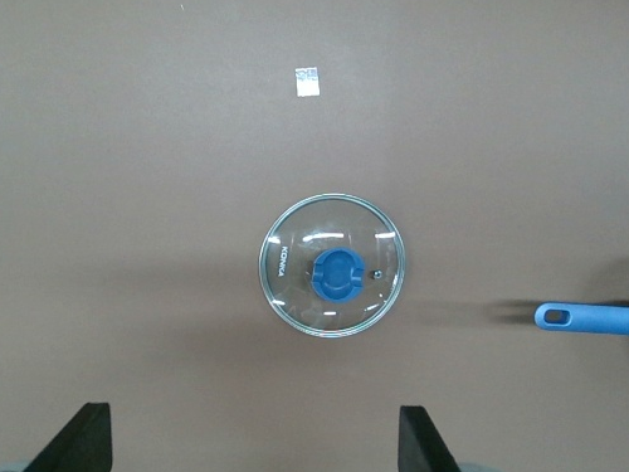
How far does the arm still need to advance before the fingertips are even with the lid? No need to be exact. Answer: 37 centimetres.
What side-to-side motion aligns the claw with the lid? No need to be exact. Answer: 6 centimetres right.
